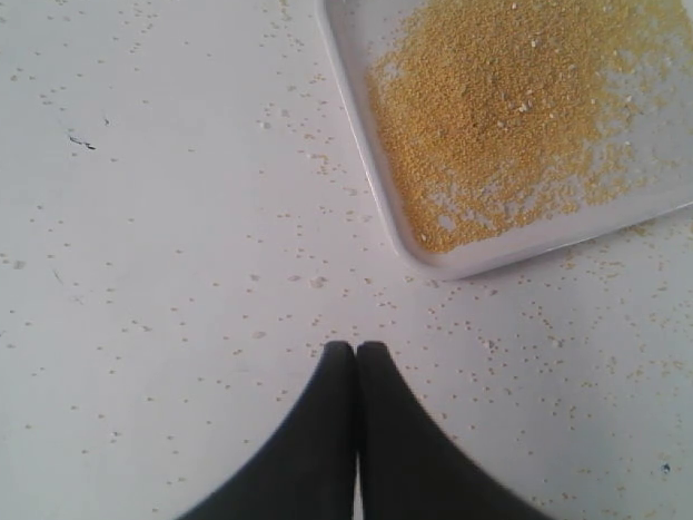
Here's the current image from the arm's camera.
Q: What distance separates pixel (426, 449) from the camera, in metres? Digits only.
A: 0.08
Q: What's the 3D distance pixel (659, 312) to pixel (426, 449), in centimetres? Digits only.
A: 30
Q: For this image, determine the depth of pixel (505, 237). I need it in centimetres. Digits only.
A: 31
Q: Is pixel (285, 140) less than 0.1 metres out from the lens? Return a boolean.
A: False
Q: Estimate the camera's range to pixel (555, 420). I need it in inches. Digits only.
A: 12
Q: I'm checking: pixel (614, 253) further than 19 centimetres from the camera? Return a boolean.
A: True
